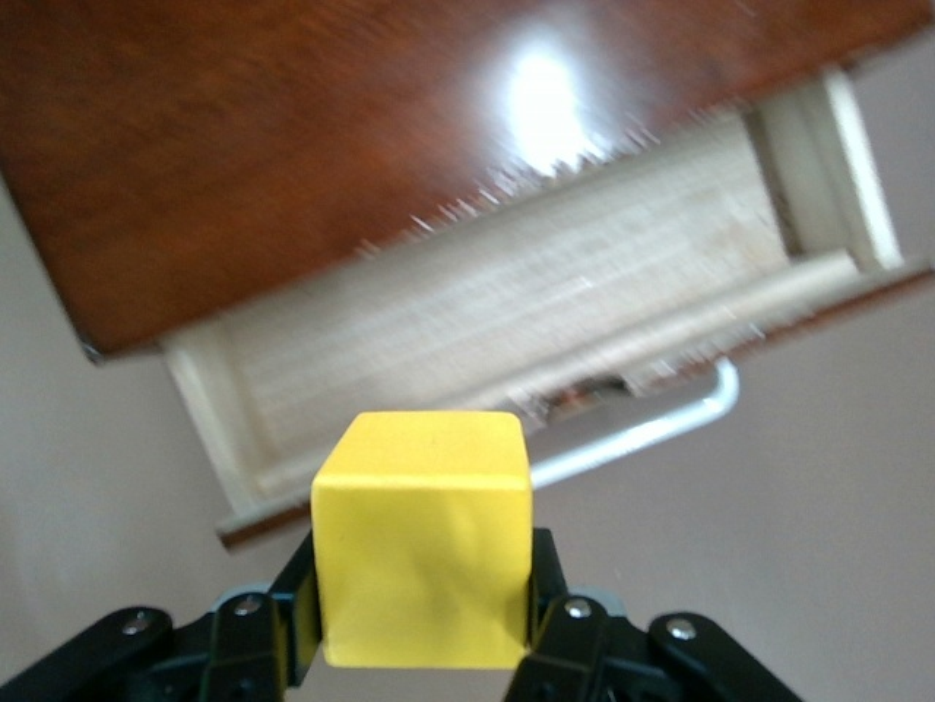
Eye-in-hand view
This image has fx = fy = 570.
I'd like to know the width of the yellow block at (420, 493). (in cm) 4.9 centimeters
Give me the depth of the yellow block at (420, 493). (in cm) 12.4 centimeters
